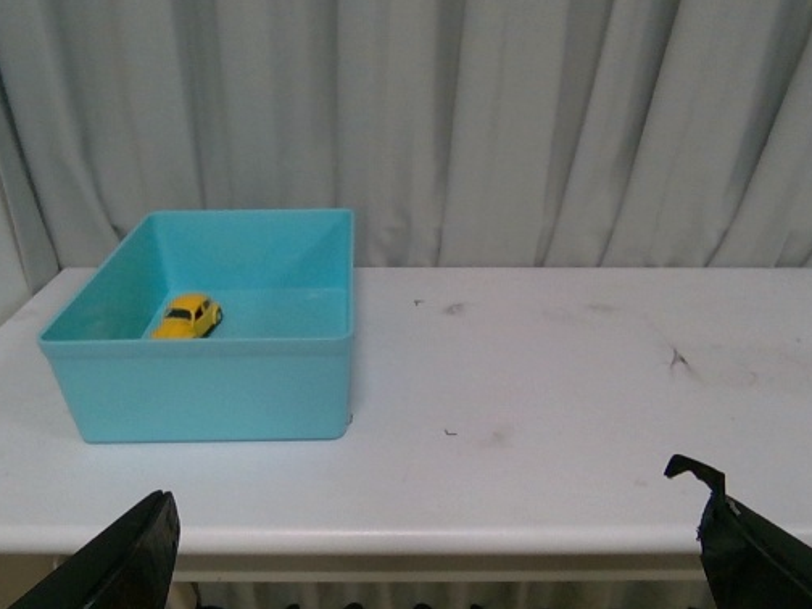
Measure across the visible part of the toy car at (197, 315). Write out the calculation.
True size ~ 6.0 cm
Opposite edges: (163, 315), (221, 315)
Size in the image = 221 - 163 = 58 px
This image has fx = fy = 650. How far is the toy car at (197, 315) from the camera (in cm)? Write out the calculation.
Depth = focal length * true size / size in the image = 650 * 6.0 / 58 = 67.2 cm
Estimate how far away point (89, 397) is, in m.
0.50
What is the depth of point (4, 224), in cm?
70.4
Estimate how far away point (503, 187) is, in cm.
71.6
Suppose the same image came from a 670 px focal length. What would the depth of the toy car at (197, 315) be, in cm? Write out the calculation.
Depth = focal length * true size / size in the image = 670 * 6.0 / 58 = 69.3 cm
